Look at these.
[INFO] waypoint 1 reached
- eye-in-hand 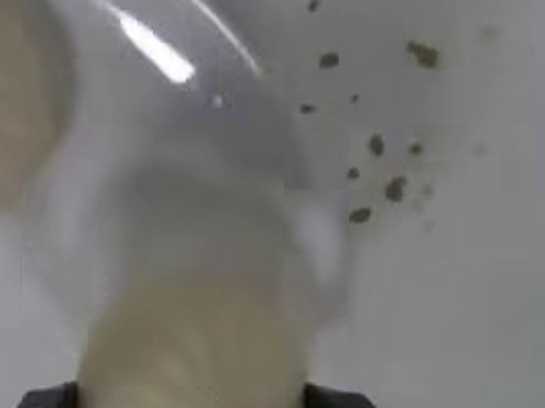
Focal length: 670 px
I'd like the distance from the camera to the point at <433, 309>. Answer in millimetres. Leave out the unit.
324
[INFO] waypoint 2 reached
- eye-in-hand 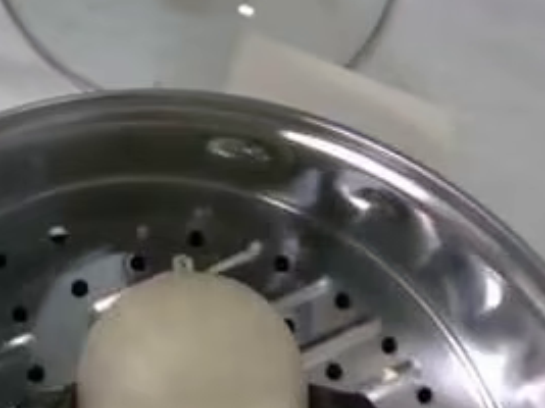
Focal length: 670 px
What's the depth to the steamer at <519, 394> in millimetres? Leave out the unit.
237
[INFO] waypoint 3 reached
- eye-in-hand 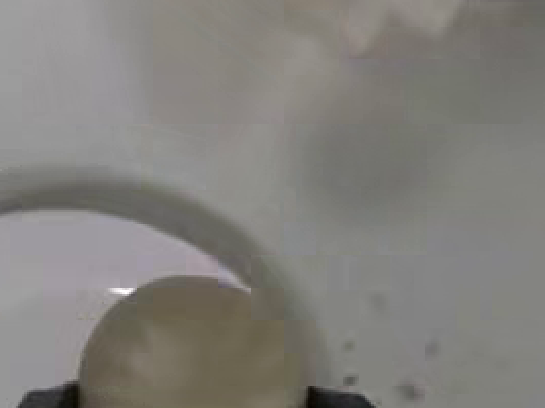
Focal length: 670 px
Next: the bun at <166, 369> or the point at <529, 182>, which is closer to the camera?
bun at <166, 369>
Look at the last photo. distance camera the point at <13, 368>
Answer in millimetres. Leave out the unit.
369
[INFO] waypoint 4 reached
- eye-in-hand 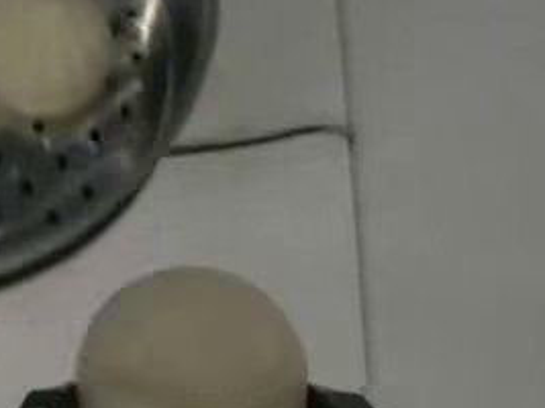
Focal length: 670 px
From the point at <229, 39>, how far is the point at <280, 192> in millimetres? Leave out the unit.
145
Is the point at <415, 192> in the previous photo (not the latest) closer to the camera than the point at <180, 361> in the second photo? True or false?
False
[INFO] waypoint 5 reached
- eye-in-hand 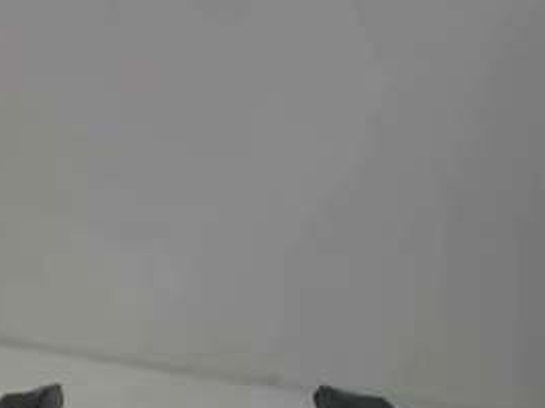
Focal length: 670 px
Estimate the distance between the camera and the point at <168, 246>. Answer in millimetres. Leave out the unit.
581
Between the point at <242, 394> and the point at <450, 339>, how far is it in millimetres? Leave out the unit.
179
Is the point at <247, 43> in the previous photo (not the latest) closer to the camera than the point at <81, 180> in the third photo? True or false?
False
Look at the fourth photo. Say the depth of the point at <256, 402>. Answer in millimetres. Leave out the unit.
218
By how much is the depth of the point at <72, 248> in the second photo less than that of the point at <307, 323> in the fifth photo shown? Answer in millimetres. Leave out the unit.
337
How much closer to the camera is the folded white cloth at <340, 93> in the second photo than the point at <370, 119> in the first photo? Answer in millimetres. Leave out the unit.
65
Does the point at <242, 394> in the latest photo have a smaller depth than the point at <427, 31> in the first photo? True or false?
False
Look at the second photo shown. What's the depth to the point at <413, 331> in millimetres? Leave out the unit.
261
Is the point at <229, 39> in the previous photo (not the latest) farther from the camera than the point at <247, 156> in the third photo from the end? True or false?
True
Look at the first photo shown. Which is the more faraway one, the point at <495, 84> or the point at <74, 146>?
point at <495, 84>
